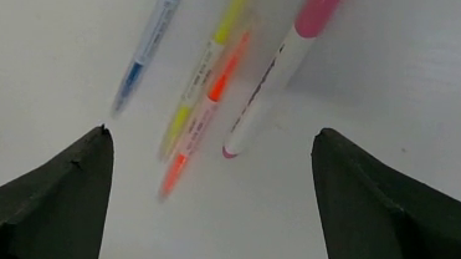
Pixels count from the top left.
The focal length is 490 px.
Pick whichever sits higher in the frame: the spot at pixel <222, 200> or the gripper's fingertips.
the gripper's fingertips
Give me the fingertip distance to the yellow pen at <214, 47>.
4.4 in
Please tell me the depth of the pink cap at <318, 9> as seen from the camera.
8.6 in
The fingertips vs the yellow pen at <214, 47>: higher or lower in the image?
lower
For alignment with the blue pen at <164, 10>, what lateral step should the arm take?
1.0 in to the left
